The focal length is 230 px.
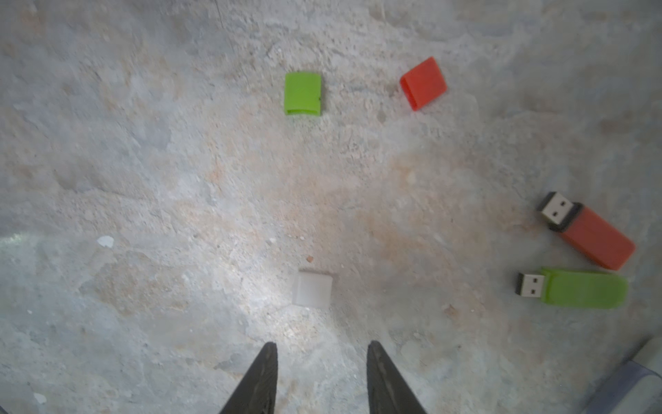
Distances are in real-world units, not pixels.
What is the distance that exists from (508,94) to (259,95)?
5.19 inches

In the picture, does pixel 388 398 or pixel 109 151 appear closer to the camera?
pixel 388 398

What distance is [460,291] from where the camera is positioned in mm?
136

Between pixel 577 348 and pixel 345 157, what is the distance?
0.576 feet

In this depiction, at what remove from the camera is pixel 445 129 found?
0.12 metres

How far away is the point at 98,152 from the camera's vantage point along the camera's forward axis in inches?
5.10

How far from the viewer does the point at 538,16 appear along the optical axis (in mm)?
118

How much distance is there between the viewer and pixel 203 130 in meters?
0.13

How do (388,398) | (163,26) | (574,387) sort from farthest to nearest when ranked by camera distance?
(574,387)
(163,26)
(388,398)

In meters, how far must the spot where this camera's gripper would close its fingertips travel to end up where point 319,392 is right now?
0.07

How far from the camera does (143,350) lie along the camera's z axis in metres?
0.14

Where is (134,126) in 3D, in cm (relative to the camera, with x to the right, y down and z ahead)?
(-10.2, -4.7, 12.8)

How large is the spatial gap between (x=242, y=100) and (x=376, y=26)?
0.08 m

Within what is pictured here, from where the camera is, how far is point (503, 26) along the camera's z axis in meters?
0.12

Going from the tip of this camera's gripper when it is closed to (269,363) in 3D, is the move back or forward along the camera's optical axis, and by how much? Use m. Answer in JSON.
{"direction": "back", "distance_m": 0.018}

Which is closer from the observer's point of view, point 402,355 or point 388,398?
point 388,398

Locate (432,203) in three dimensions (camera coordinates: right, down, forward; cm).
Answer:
(6.2, -0.8, 13.0)

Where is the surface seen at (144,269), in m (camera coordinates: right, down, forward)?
(-0.104, 0.028, 0.137)

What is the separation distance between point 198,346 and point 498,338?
0.18 meters

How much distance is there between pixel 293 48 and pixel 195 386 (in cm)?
19.4

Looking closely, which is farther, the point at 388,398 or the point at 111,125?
the point at 111,125

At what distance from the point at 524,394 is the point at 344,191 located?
0.16m

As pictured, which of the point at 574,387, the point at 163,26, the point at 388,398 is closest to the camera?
the point at 388,398

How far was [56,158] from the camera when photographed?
130 mm

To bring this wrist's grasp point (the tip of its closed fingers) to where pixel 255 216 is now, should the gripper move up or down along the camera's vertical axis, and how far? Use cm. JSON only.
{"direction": "up", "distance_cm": 5.2}

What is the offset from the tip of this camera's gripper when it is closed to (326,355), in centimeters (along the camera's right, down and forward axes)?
(0.2, 2.7, 4.7)

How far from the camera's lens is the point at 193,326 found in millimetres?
141
